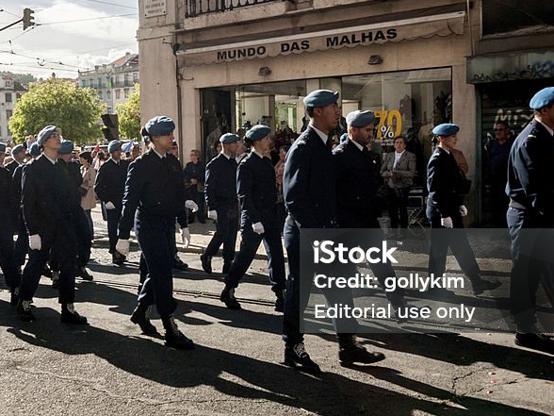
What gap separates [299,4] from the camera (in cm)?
1323

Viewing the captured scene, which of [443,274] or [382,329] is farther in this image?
[443,274]

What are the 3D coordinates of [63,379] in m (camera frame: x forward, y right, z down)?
(4.50, -1.57, 1.26)

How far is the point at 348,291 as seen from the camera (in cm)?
505

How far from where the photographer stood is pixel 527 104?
36.6 feet

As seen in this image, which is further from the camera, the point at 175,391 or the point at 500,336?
the point at 500,336

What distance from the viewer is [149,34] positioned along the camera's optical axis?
608 inches

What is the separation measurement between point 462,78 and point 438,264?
225 inches

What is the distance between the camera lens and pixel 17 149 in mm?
9689

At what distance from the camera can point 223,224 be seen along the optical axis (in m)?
8.20

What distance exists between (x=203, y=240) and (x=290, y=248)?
6769 millimetres

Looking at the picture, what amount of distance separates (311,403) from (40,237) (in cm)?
345

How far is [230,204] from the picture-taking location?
826cm

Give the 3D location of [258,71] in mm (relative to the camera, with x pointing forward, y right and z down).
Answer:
(14167, -428, -3138)

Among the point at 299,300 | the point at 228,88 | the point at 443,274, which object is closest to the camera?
the point at 299,300

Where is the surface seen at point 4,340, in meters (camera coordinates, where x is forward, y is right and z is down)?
(5.49, -2.48, 1.21)

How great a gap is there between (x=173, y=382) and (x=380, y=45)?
9.55 metres

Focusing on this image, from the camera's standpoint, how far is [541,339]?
5148 millimetres

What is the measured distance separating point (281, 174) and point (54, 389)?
23.2 ft

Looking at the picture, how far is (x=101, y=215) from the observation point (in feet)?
54.9

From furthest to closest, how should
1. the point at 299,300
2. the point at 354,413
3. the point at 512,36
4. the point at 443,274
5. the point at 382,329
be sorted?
the point at 512,36, the point at 443,274, the point at 382,329, the point at 299,300, the point at 354,413

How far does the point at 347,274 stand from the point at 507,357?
1314mm
